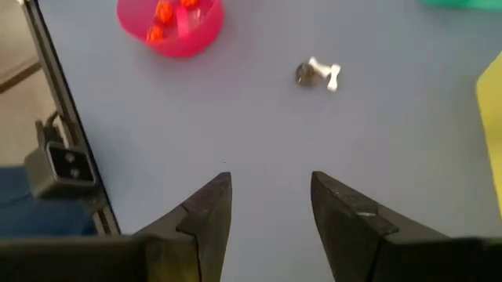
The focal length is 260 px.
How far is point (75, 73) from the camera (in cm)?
32.4
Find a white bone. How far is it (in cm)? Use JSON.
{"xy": [323, 70], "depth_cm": 25.2}
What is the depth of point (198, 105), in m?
0.274
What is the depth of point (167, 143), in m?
0.268
